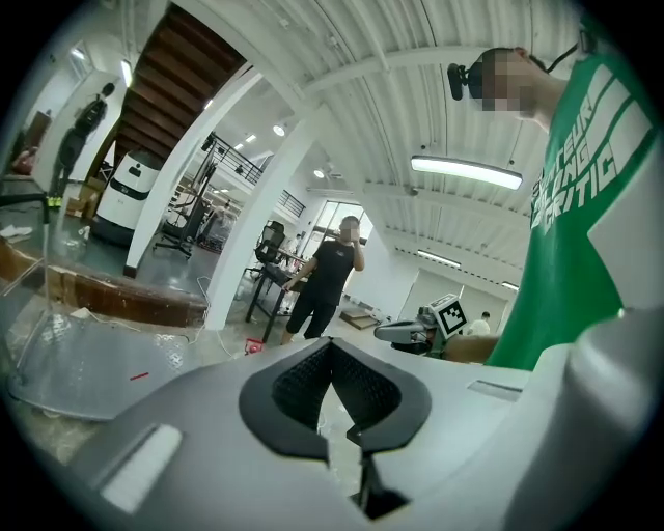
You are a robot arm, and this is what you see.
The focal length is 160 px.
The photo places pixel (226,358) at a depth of 1.11 meters.
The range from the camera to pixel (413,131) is 1.34 meters.
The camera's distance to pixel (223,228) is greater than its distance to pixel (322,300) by 1.86 meters.
